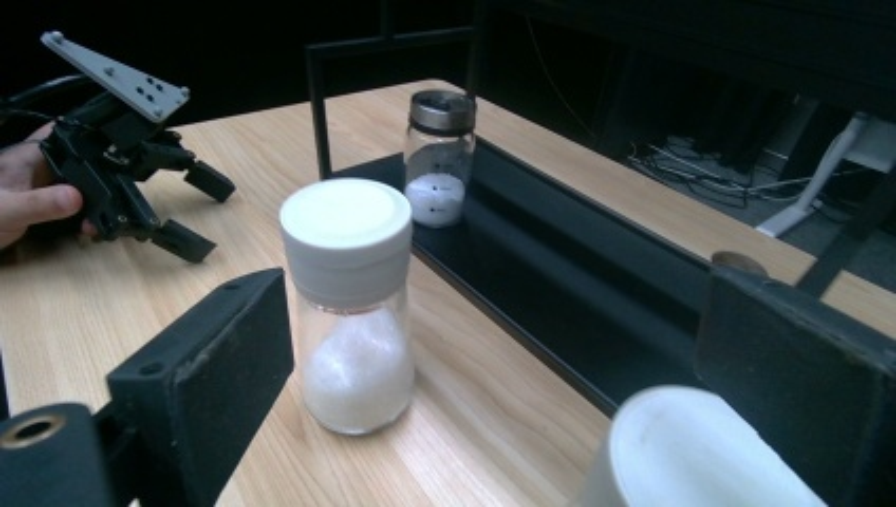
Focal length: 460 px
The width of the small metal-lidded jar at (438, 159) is 53 mm.
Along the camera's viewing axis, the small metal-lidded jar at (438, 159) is 346 mm out.
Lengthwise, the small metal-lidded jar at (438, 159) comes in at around 106 mm.
